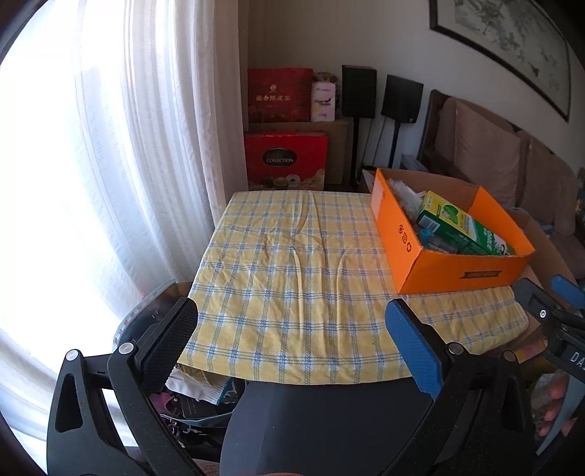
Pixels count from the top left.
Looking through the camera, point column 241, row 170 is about 66 cm away.
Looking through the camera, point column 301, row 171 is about 78 cm away.
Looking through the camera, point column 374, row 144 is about 110 cm away.
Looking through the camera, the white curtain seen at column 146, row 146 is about 35 cm away.
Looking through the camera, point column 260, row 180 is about 80 cm away.
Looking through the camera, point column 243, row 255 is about 37 cm away.
